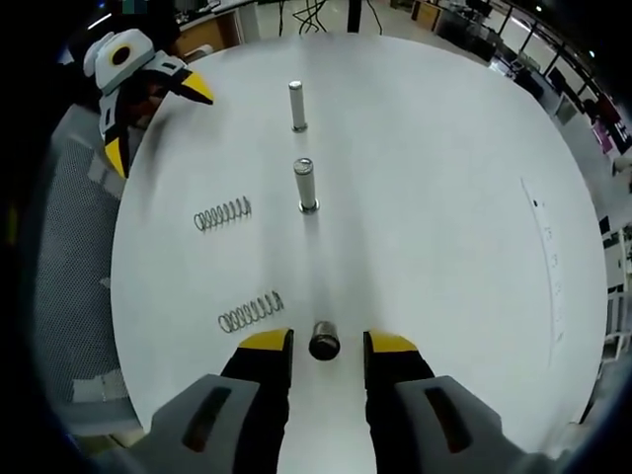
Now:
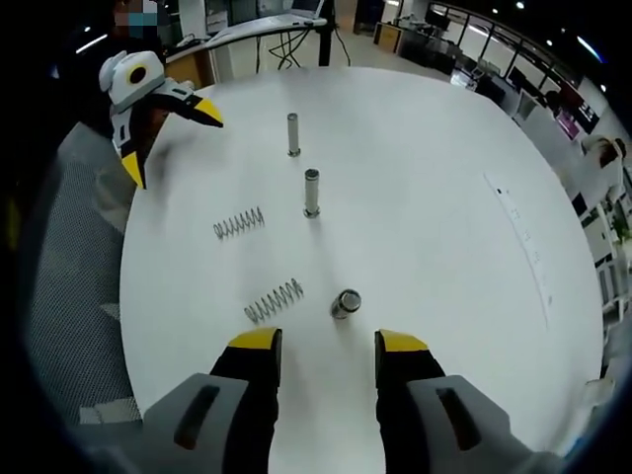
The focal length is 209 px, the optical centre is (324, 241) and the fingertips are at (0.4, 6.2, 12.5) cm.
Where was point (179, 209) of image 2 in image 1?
[166, 192]
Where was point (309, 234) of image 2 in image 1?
[304, 232]
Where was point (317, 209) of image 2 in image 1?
[314, 205]
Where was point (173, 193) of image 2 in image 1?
[164, 171]
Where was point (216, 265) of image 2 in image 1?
[197, 261]
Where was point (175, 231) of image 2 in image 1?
[160, 218]
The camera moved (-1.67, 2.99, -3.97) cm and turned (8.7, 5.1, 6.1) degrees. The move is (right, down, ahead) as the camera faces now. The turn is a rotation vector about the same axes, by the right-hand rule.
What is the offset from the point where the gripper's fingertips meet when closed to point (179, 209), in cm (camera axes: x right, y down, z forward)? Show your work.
Match in image 1: (166, 192)
Lens distortion: too large to triangulate
Depth by eye ≈ 20.9 cm
Right of the camera ≈ -17.7 cm
Down from the camera ≈ -3.9 cm
From the fingertips = (right, down, depth) − fingertips = (-17.7, -3.9, 20.9) − (0.4, 6.2, 12.5) = (-18.1, -10.1, 8.4) cm
Between the fingers? no
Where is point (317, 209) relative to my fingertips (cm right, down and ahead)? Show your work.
Match in image 1: (314, 205)
Lens distortion: small
With the camera's turn undone = (314, 205) rotated by (-8.7, -5.1, -6.1) degrees = (293, 239)
Disparity in y = 239 − 209 = 30 px
Pixels from centre = 239 − 241 = -2 px
Depth = (focal length × move down − pixels from centre × move ahead) ÷ disparity = (209 × 2.99 − (-2) × (-3.97)) ÷ 30 = (624.91 − 7.94) ÷ 30 = 616.97 ÷ 30 = 20.6 cm
Right of the camera = (x − centre x) × depth ÷ focal length = (317 − 324) × 20.6 ÷ 209 = -0.7 cm
Down from the camera = (y − centre y) × depth ÷ focal length = (209 − 241) × 20.6 ÷ 209 = -3.2 cm
From the fingertips = (right, down, depth) − fingertips = (-0.7, -3.2, 20.6) − (0.4, 6.2, 12.5) = (-1.1, -9.4, 8.1) cm
Between the fingers? no
